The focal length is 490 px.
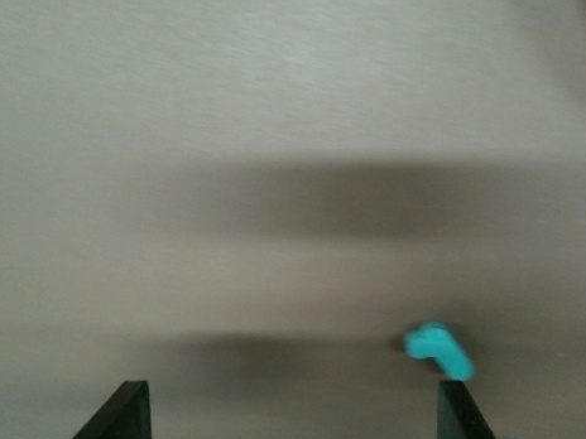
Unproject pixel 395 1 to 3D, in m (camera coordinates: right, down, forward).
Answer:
(0.037, -0.078, 0.170)

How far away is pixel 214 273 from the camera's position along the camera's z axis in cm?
20.0

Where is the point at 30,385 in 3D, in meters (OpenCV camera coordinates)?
(-0.113, 0.072, 0.220)

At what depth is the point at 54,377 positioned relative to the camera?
21.8 cm

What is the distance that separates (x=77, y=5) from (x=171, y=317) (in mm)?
125

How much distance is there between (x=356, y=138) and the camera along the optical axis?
7.18 inches

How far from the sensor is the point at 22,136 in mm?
196

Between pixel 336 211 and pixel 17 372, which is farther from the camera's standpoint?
pixel 17 372

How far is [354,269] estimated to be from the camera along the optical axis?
19.4 centimetres

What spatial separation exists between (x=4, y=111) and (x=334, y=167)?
12.9 centimetres

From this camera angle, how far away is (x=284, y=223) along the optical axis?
193 millimetres

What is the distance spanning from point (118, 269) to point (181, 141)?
59mm

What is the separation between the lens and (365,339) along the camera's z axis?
0.656 ft

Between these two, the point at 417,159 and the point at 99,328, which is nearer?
the point at 417,159

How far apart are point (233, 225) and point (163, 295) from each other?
0.042 m

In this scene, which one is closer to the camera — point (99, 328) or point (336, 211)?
point (336, 211)

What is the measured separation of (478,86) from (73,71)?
15.1 cm

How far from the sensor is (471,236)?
0.186 m

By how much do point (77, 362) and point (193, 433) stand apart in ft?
0.191

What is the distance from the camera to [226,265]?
199mm

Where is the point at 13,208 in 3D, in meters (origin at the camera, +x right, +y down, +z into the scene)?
(-0.112, -0.004, 0.203)
